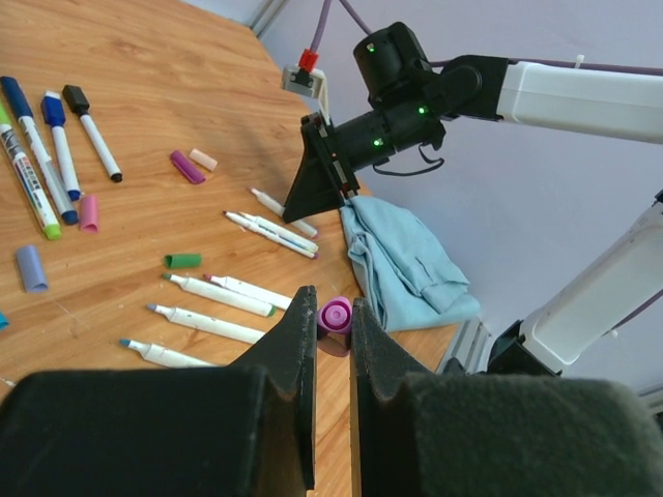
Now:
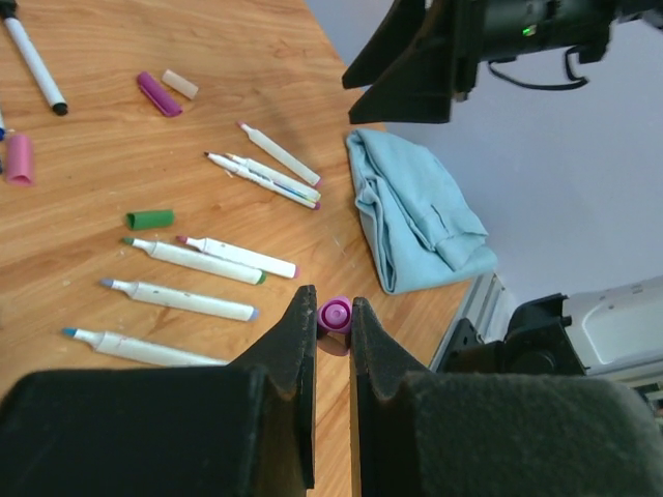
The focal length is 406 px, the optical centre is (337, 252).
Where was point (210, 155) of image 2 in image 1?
[227, 214]
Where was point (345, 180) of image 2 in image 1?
[338, 236]
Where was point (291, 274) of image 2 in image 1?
hidden
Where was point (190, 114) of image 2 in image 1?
[210, 182]
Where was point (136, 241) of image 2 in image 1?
[173, 277]
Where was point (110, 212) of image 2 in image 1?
[152, 255]
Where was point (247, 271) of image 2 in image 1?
[259, 305]
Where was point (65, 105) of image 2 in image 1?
[121, 174]
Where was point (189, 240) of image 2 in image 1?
[213, 278]
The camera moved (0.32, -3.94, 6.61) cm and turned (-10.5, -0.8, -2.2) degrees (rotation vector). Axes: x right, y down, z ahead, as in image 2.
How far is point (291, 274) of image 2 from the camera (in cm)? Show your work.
Same point in image 1: hidden, so can't triangulate
Estimated depth ≈ 35.9 cm
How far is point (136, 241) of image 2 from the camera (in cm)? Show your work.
Same point in image 1: (173, 277)
Lens distortion: small
With the camera's turn undone = (173, 277) rotated by (10.5, 0.8, 2.2) degrees = (179, 196)
Shift in y = 196 − 241 = -45 px
Pixels from centre = 196 − 252 = -56 px
Depth = (focal length × move down − pixels from centre × move ahead) / shift = (406 × (-3.94) − (-56) × 6.61) / (-45) = (-1599.64 − (-370.16)) / (-45) = -1229.48 / (-45) = 27.3 cm
